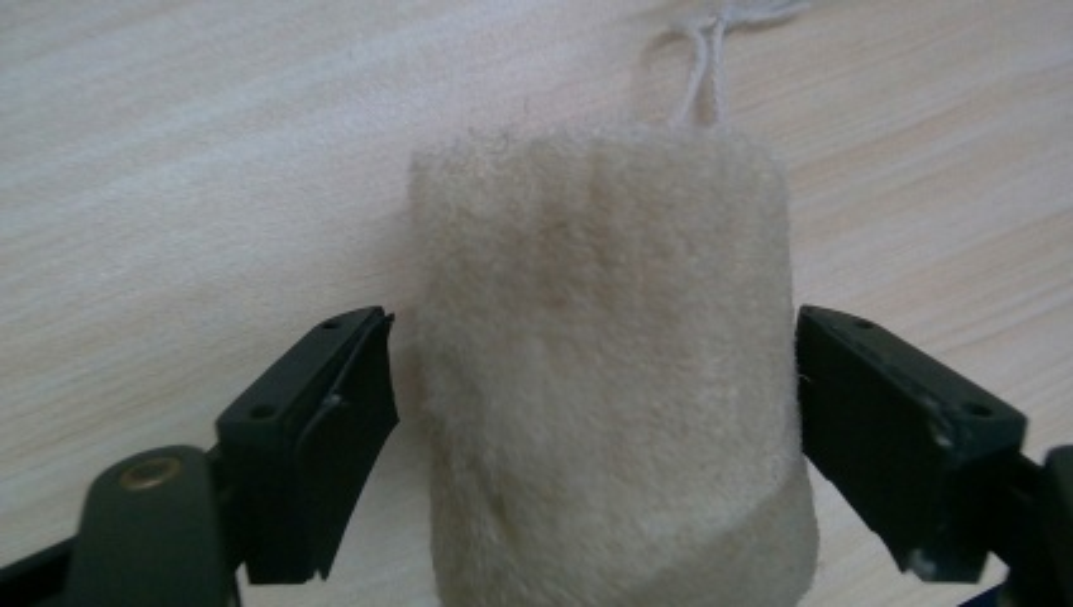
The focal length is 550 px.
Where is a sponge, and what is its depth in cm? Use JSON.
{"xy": [623, 494], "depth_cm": 7.0}
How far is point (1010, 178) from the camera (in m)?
0.149
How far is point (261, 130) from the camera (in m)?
0.109
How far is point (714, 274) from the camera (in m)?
0.073
